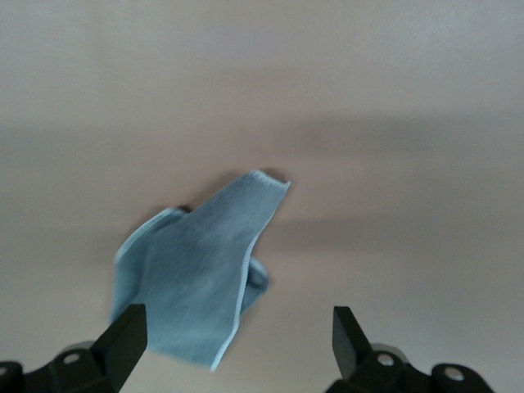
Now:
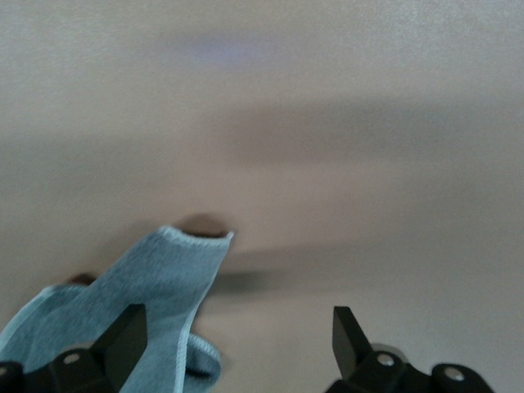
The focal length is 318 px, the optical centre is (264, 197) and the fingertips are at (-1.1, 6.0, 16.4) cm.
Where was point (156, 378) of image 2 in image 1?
[228, 281]
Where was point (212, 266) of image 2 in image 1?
[276, 203]
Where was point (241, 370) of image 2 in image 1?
[281, 292]
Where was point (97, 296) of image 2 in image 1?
[206, 213]
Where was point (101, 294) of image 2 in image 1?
[210, 211]
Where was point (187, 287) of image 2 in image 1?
[260, 214]
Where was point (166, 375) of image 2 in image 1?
[234, 280]
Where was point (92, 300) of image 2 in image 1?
[203, 215]
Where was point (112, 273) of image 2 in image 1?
[217, 199]
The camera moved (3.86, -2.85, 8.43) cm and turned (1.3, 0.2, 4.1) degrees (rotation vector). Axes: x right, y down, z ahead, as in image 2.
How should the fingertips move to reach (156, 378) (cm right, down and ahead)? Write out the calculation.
Same point in image 1: (228, 281)
Lens distortion: small
Without the rotation = (228, 281) rotated by (-1.3, -0.2, -4.1) degrees = (233, 291)
Parallax in y = 291 - 378 = -87 px
Pixels from centre = 291 - 197 = 94 px
Depth = (focal length · move down - pixels from centre · move ahead) / parallax = (318 · (-2.85) - 94 · 8.43) / (-87) = (-906.3 - 792.42) / (-87) = -1698.72 / (-87) = 19.5 cm
Right of the camera = (x - centre x) · depth / focal length = (156 - 264) · 19.5 / 318 = -6.6 cm
Down from the camera = (y - centre y) · depth / focal length = (378 - 197) · 19.5 / 318 = 11.1 cm
Offset = (right, down, depth) - fingertips = (-6.6, 11.1, 19.5) - (-1.1, 6.0, 16.4) = (-5.5, 5.1, 3.1) cm
Would closing now pinch that exact spot? no
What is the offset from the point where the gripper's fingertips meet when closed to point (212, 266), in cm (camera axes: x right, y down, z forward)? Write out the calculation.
Same point in image 1: (276, 203)
Lens distortion: small
Without the rotation = (276, 203) rotated by (-1.3, -0.2, -4.1) degrees = (276, 209)
Parallax in x = 276 - 212 = 64 px
Pixels from centre = 276 - 264 = 12 px
Depth = (focal length · move right - pixels from centre · move ahead) / parallax = (318 · 3.86 - 12 · 8.43) / 64 = (1227.48 - 101.16) / 64 = 1126.32 / 64 = 17.6 cm
Right of the camera = (x - centre x) · depth / focal length = (212 - 264) · 17.6 / 318 = -2.9 cm
Down from the camera = (y - centre y) · depth / focal length = (266 - 197) · 17.6 / 318 = 3.8 cm
Offset = (right, down, depth) - fingertips = (-2.9, 3.8, 17.6) - (-1.1, 6.0, 16.4) = (-1.8, -2.2, 1.2) cm
Would closing now pinch that exact spot? no
